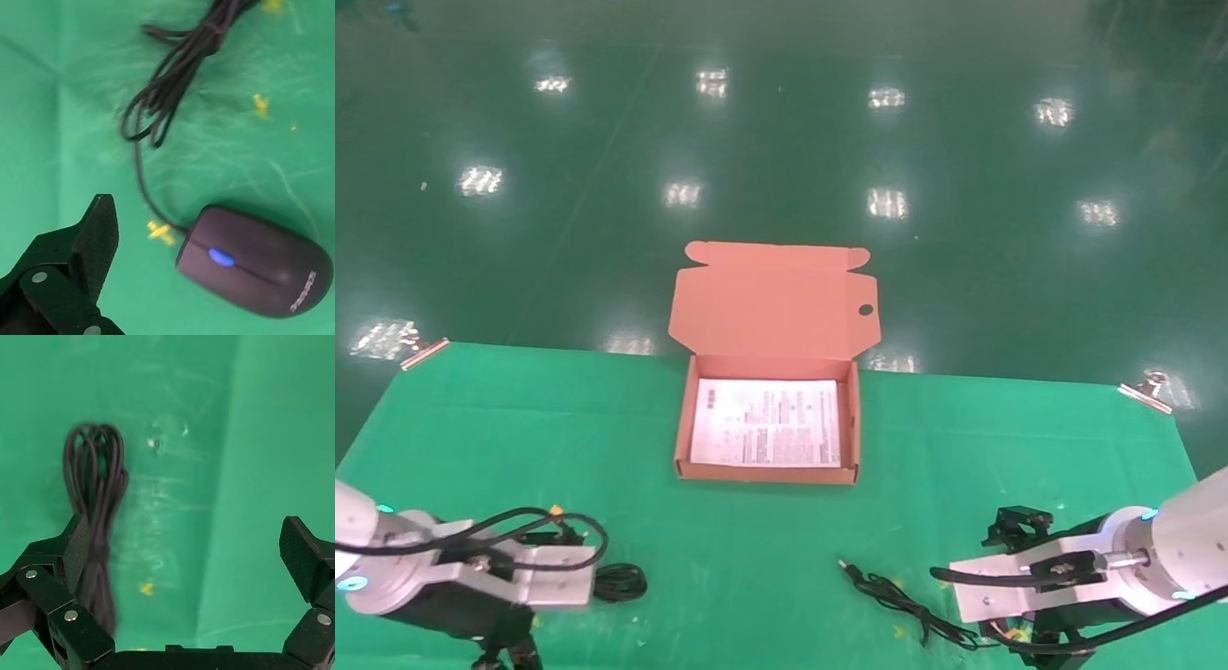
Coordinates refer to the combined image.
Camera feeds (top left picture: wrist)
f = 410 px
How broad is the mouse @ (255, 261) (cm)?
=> 6.1
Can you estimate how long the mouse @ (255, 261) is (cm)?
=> 10.3
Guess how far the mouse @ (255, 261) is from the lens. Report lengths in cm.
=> 26.5
